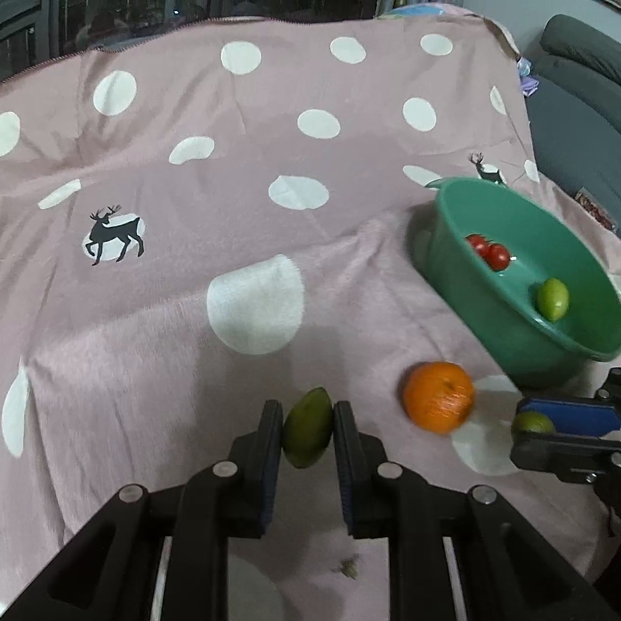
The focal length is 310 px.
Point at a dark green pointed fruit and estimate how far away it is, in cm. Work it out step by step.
Location: (308, 434)
Edges: (302, 469), (312, 389)
Apparent span = √((312 - 302)² + (469 - 389)²) = 81 px
Actual span ≈ 3.1 cm
Distance = focal length · actual span / apparent span = 310 · 3.1 / 81 = 11.9 cm
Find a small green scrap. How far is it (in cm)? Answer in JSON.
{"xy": [349, 567], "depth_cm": 13.1}
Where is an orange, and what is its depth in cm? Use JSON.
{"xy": [437, 403], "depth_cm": 16.1}
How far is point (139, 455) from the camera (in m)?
0.148
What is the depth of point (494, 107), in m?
0.419
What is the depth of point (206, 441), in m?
0.163
